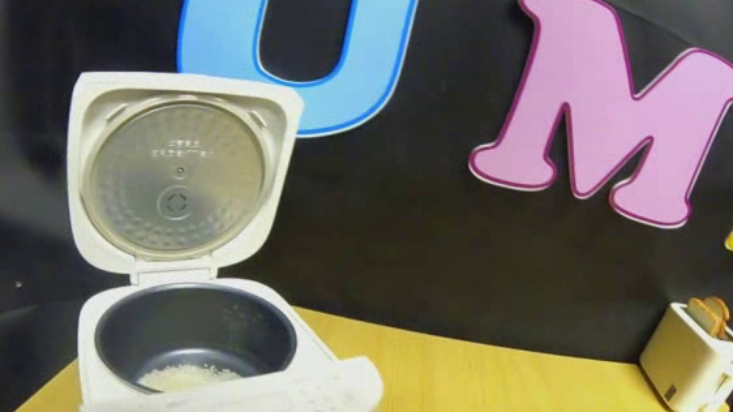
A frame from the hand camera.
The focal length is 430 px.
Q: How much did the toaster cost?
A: The photo can't tell.
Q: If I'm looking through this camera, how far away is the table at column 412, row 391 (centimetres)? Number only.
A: 54.1
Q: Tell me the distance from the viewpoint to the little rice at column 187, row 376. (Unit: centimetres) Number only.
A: 43.1
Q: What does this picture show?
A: A white rice cooker stands open on a wooden surface, with a toaster off to the right and big colourful letters on the black wall behind.
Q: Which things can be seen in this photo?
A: An open rice cooker with some rice in it, a toaster with bread, a wooden surface, and large blue and pink letters on a black backdrop.
